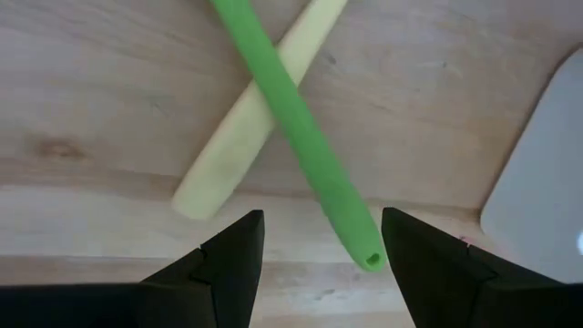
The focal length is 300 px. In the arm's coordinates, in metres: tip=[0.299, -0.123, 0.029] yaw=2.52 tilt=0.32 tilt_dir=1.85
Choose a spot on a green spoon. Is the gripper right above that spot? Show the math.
Green spoon: at (344, 209)
Going straight down, the gripper lands at: (310, 198)
Error right in the picture ≈ 0.013 m
Error up in the picture ≈ -0.003 m
Picture right, in the arm's axes = (cos(yaw), sin(yaw)) = (cos(2.52), sin(2.52)) = (-0.813, 0.582)
Picture up, in the arm's axes = (-sin(yaw), cos(yaw)) = (-0.582, -0.813)
Move = error right × picture right + error up × picture up = 0.013 × (-0.813, 0.582) + (-0.003) × (-0.582, -0.813) = (-0.009, 0.010) m
New position = tip + move = (0.299, -0.123) + (-0.009, 0.010) = (0.290, -0.113) m
Length of the move = √((-0.009)² + 0.010²) = 0.013 m
Lined up (within 0.02 m)? 0.013 < 0.02, so yes
